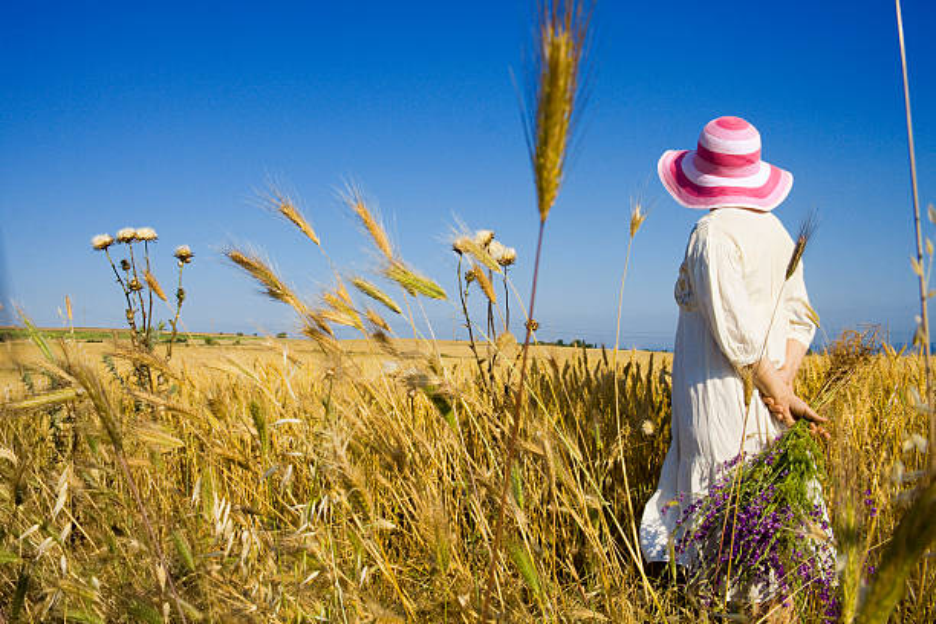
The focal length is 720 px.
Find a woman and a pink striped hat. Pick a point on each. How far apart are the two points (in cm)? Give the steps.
Woman: pixel (727, 318), depth ≈ 211.0 cm
Pink striped hat: pixel (724, 170), depth ≈ 229.0 cm
Difference across the image ≈ 47.4 cm
Depth difference = 229.0 − 211.0 = 18.0 cm
Total distance = √(difference across the image² + depth difference²) = √(47.4² + 18.0²) = 50.7 cm
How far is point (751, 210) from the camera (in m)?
2.28
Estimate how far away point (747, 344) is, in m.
2.10
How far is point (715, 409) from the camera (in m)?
2.20
